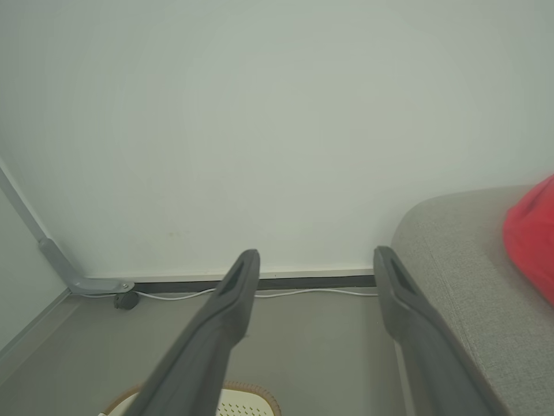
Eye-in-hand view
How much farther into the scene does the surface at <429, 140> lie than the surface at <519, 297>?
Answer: That's about 32.7cm.
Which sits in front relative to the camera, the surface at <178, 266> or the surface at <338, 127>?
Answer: The surface at <338, 127> is closer.
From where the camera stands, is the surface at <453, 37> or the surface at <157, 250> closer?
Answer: Pretty sure it's the surface at <453, 37>.
